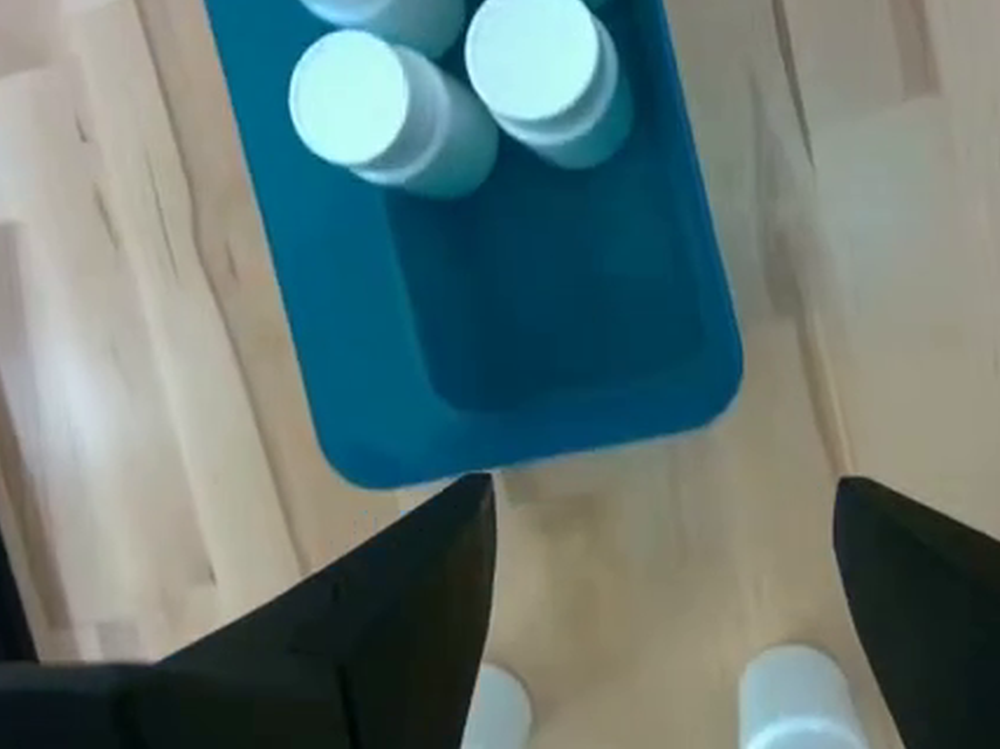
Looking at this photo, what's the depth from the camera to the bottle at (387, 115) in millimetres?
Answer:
203 mm.
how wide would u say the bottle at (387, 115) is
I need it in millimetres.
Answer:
37 mm.
